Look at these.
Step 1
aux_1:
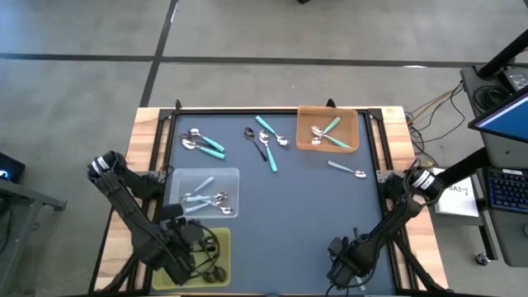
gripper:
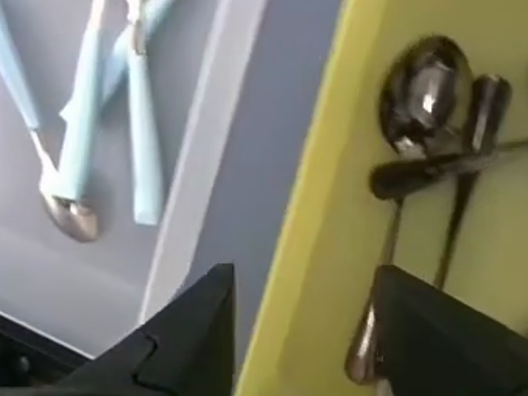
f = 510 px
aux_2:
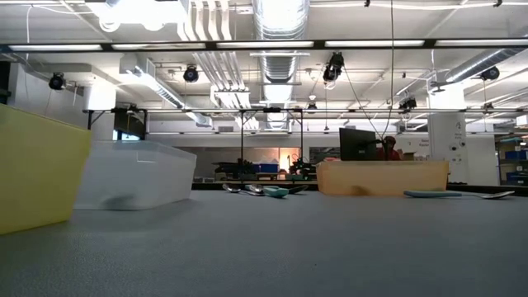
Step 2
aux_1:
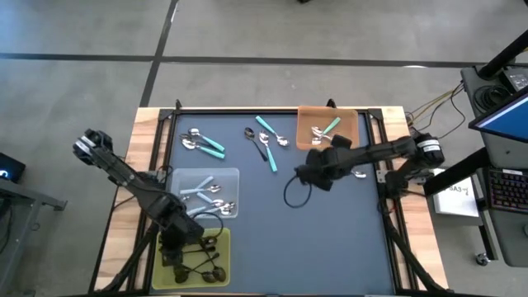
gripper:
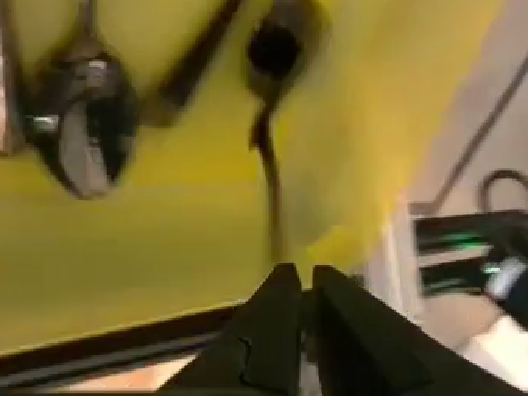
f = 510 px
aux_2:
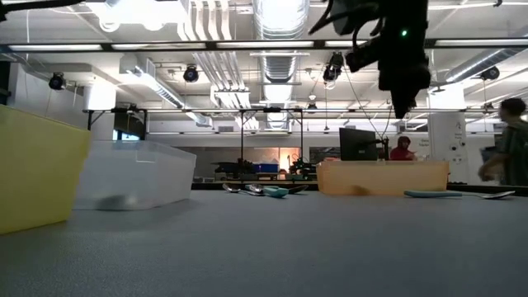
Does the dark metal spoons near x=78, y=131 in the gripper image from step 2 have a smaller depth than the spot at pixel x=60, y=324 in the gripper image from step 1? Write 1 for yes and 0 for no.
1
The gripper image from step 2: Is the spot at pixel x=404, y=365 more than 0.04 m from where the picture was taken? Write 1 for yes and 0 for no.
1
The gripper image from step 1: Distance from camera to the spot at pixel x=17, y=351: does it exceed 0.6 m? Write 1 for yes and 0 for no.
0
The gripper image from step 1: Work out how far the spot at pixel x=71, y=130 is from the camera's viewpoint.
0.271 m.
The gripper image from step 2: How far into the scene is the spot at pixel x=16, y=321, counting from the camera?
0.166 m.
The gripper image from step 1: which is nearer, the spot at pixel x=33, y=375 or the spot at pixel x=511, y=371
The spot at pixel x=511, y=371.
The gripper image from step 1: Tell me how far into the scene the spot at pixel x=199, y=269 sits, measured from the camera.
0.283 m.
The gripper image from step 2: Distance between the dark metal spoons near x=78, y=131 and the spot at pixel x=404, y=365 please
0.147 m.
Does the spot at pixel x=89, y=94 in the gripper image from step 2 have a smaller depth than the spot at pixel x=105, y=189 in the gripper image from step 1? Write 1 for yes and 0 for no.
1
